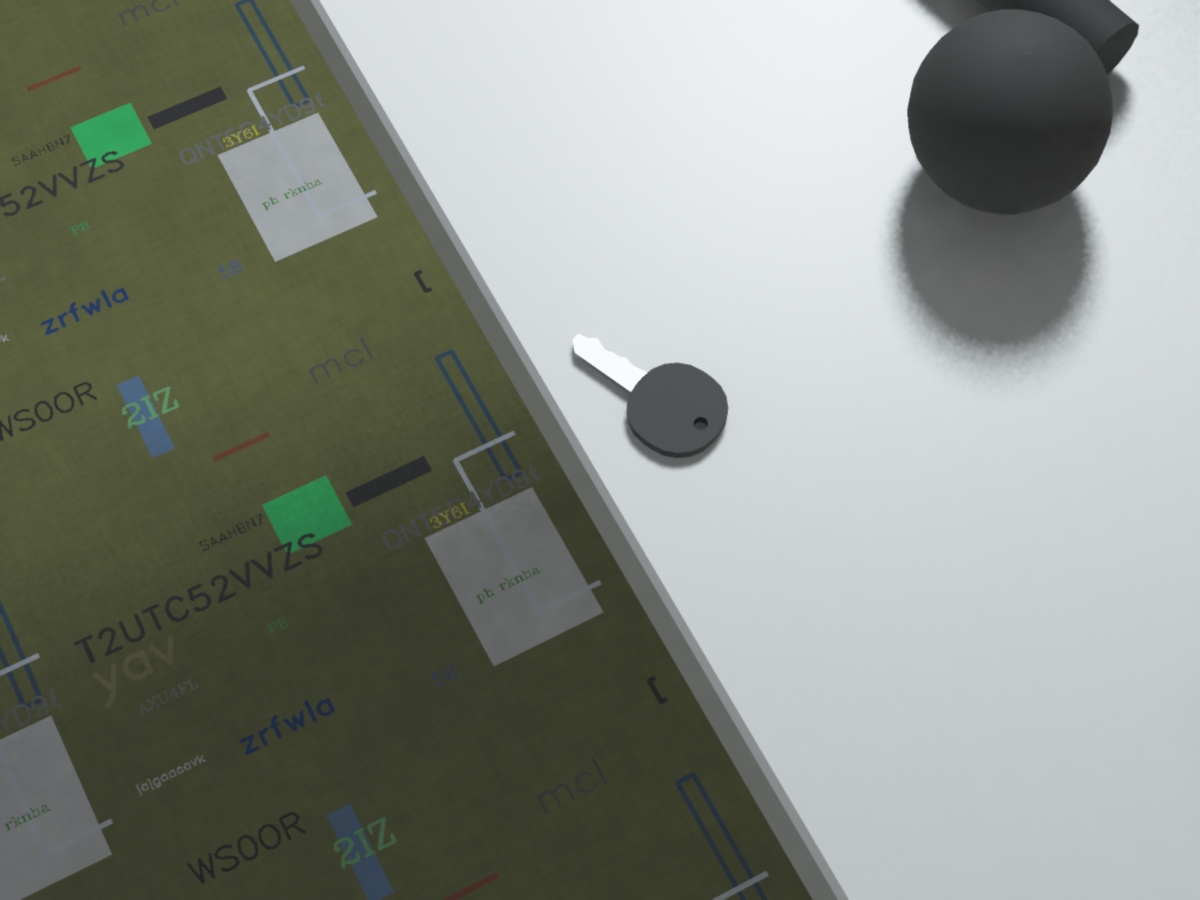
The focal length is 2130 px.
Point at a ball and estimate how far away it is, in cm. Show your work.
Pixel: (1010, 111)
Edge pixels: (907, 112), (1112, 112)
Apparent size = 1112 - 907 = 205 px
Actual size: about 5.5 cm
Distance from the camera = focal length * actual size / apparent size = 2130 * 5.5 / 205 = 57.1 cm
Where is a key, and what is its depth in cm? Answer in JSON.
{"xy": [663, 400], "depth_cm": 58.6}
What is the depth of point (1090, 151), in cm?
58.2
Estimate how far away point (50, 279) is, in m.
1.603
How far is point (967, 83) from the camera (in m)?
0.575
